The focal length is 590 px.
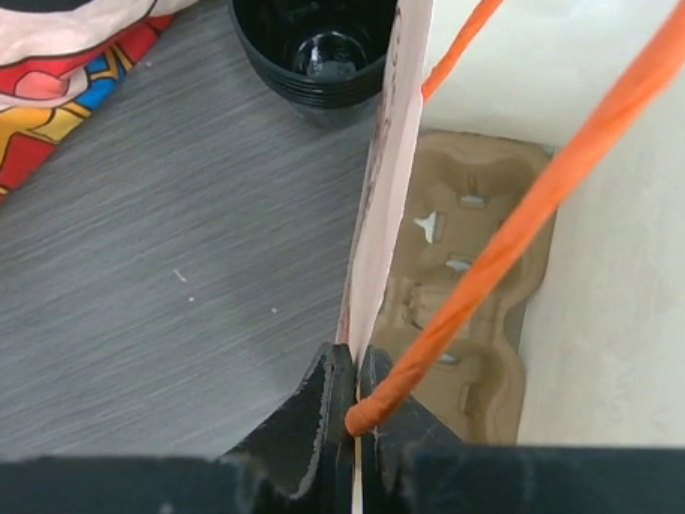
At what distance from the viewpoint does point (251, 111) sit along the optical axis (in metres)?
0.405

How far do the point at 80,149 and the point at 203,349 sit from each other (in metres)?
0.159

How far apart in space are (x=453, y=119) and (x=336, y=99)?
2.85 inches

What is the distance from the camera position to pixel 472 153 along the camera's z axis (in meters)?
0.341

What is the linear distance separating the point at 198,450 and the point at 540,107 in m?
0.300

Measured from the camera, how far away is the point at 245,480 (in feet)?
0.108

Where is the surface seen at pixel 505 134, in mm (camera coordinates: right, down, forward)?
(94, -70, 338)

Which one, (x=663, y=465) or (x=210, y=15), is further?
(x=210, y=15)

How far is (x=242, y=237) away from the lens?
400mm

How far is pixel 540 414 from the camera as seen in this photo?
0.304 meters

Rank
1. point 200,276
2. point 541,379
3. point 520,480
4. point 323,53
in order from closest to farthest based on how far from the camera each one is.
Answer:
point 520,480, point 541,379, point 323,53, point 200,276

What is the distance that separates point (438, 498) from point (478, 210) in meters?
0.327

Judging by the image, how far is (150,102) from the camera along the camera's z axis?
1.335 feet

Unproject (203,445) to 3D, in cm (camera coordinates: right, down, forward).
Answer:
(-9.3, 12.6, 39.2)

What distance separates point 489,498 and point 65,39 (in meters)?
0.370

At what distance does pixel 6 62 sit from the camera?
0.333 meters

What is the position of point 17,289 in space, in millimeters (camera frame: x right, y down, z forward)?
(-218, 22, 401)

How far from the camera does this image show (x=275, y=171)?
0.402 meters

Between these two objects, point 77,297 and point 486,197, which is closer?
point 486,197

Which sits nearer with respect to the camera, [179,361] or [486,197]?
[486,197]

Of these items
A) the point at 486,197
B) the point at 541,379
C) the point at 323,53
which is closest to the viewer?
the point at 541,379

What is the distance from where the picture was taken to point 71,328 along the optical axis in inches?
15.70

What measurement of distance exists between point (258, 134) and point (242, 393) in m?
0.175
